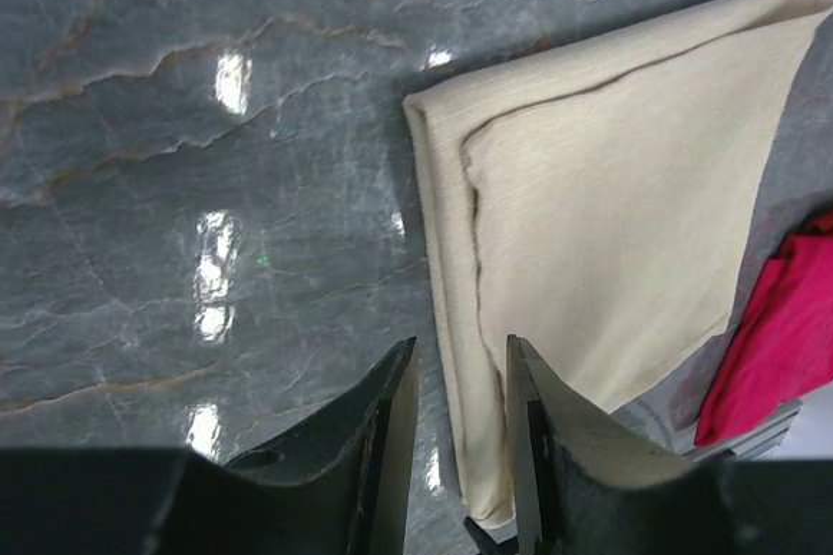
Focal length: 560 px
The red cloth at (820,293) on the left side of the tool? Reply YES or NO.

NO.

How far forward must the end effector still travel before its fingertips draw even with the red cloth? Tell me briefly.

Around 20.5 centimeters to go.

